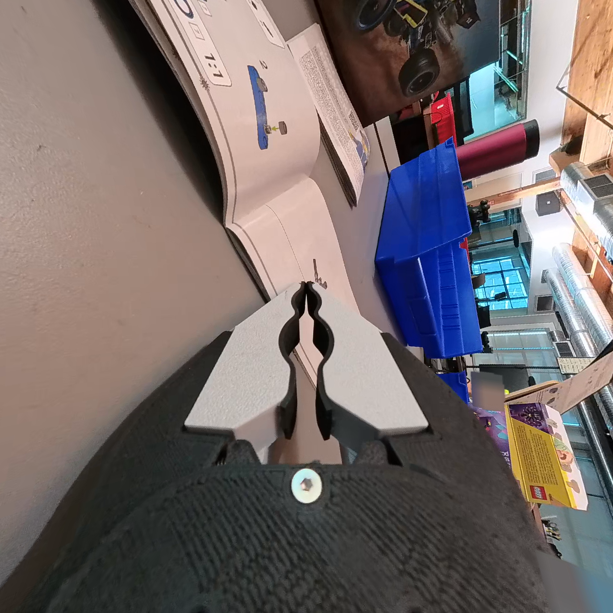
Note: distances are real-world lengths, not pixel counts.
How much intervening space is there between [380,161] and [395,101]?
12.7 cm

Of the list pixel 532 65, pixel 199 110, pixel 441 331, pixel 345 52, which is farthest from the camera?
pixel 532 65

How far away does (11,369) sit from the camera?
0.191 feet

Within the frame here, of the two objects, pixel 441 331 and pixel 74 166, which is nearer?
pixel 74 166

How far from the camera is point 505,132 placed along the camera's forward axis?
424 mm

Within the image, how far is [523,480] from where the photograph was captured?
35.1cm

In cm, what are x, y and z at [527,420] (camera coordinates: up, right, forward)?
(-17.4, 33.9, 39.3)

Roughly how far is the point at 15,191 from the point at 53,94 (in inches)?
1.24

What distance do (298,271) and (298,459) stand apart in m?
0.109

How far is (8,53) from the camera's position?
2.51 inches

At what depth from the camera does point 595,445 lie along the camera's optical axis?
4563mm

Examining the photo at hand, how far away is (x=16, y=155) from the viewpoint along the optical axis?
2.48 inches

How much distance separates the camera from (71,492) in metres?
0.064

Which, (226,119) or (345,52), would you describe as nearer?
(226,119)

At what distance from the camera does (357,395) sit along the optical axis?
0.072 metres

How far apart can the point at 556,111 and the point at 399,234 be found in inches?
292.54

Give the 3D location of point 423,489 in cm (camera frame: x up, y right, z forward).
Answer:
(-3.5, 2.2, 4.9)

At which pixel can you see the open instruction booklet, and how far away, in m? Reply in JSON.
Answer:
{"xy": [265, 185], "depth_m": 0.132}
